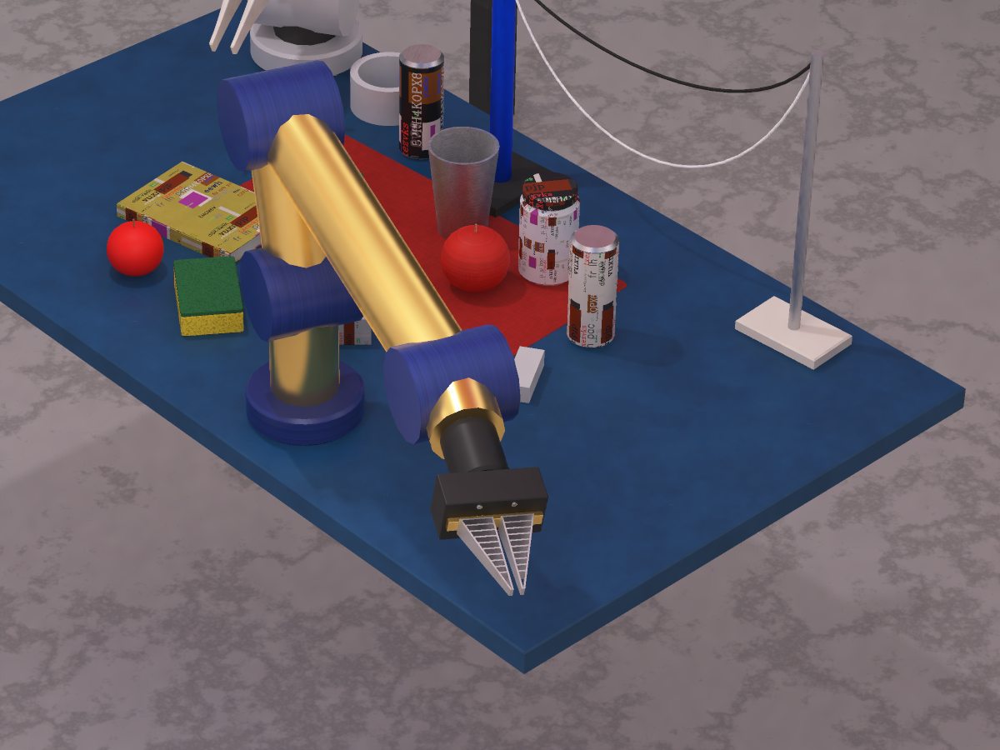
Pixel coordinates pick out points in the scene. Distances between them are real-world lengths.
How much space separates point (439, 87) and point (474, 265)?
31.3cm

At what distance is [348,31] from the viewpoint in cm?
413.8

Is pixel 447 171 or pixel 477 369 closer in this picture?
pixel 477 369

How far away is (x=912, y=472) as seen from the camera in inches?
184.70

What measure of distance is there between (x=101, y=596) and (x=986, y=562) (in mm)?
1198

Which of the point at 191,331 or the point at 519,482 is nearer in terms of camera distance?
the point at 519,482

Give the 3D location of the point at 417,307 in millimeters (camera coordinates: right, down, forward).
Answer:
(-81, -65, 3250)

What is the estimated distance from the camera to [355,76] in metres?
4.046

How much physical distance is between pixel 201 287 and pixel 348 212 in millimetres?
435

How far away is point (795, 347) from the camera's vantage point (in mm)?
3658

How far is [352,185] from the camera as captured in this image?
10.918ft

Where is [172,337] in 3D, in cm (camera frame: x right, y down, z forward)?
(-36.1, -4.1, 367.6)

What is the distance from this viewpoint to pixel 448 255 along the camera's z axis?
12.220 feet

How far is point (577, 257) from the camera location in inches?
142.08

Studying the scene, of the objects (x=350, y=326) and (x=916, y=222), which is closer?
(x=350, y=326)

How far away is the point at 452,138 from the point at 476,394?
2.311 feet

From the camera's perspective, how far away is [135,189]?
3919 millimetres
